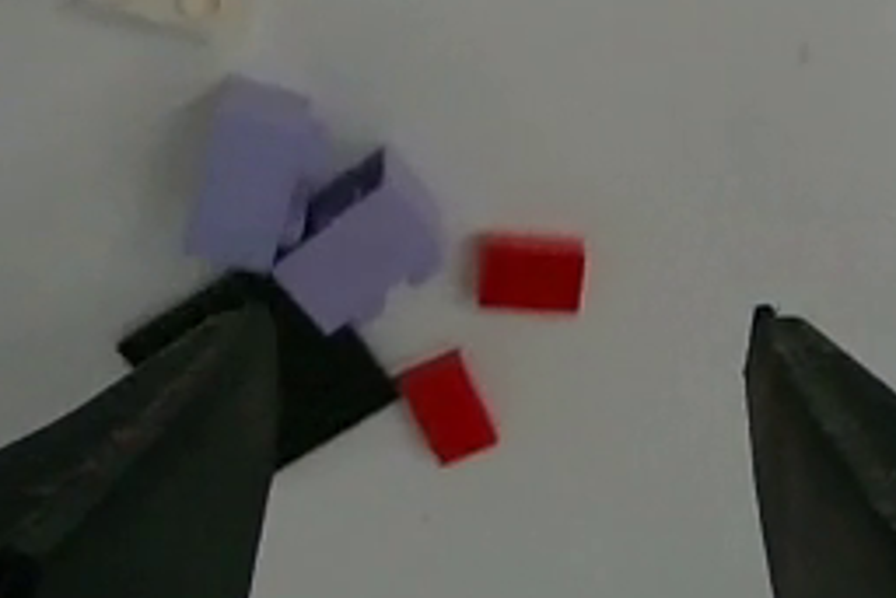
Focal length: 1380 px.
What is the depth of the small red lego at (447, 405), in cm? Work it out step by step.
Actual span ≈ 2.6 cm
Edges: (425, 361), (472, 455)
Span in the image = sqrt((472 - 425)^2 + (455 - 361)^2) = 105 px
Depth = focal length * actual span / span in the image = 1380 * 2.6 / 105 = 34.2 cm
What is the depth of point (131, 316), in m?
0.317
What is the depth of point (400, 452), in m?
0.336
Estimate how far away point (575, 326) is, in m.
0.331
